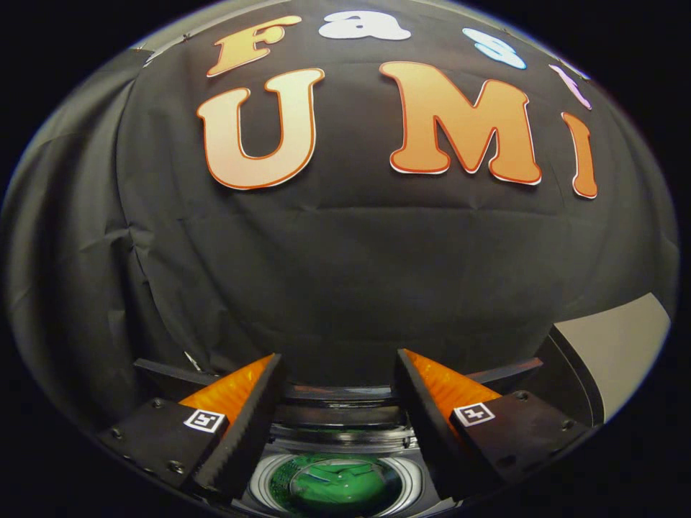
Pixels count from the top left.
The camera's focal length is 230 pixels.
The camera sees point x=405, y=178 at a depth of 0.43 m.
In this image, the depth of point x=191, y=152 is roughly 0.44 m.
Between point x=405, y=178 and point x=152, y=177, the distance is 0.66 m.
